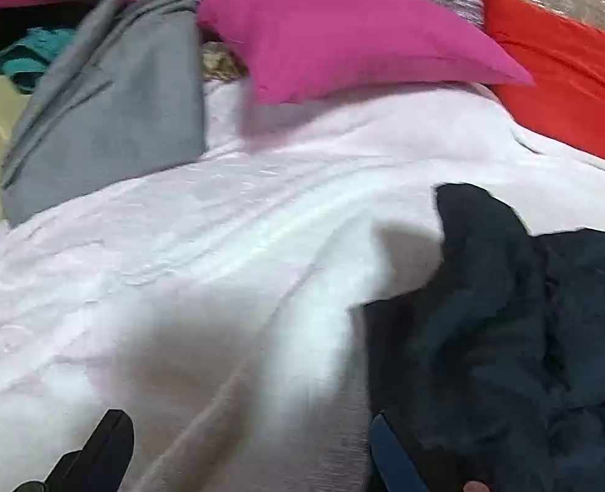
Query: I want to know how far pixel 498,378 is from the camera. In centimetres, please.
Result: roughly 13.1 centimetres
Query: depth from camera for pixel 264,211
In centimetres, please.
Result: roughly 32.0 centimetres
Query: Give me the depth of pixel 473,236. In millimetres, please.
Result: roughly 200 millimetres
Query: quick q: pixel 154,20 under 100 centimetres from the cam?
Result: yep
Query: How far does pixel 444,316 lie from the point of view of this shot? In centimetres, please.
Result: roughly 15.8 centimetres
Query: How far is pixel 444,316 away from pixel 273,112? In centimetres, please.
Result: roughly 38.4 centimetres
